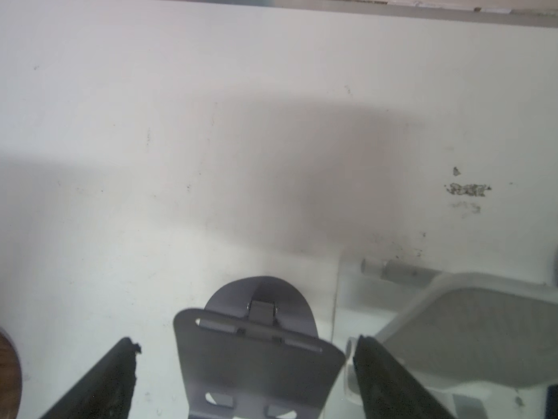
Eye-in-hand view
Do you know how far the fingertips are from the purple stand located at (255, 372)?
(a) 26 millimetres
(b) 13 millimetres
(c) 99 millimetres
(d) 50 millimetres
(b) 13 millimetres
